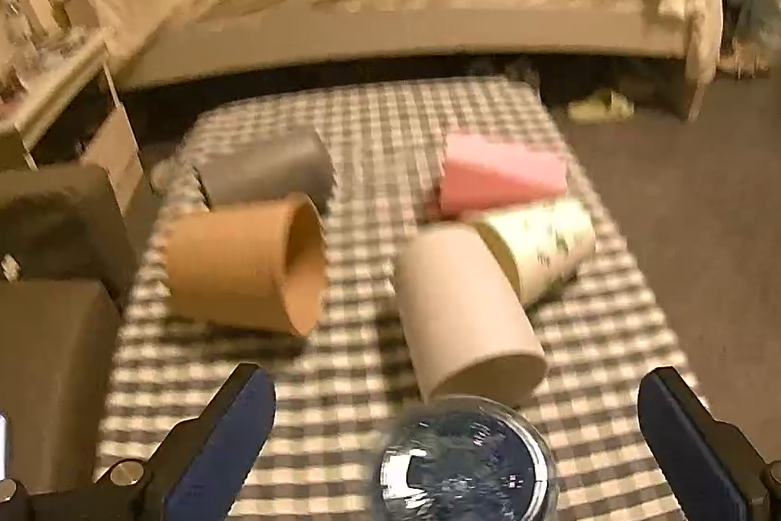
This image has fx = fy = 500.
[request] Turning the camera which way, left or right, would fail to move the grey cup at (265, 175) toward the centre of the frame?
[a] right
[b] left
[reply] [a]
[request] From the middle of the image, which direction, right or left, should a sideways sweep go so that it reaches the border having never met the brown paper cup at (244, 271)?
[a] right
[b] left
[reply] [a]
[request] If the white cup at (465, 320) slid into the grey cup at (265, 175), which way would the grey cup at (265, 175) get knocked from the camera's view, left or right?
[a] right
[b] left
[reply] [b]
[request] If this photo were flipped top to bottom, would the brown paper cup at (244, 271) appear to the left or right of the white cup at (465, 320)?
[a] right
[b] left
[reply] [b]
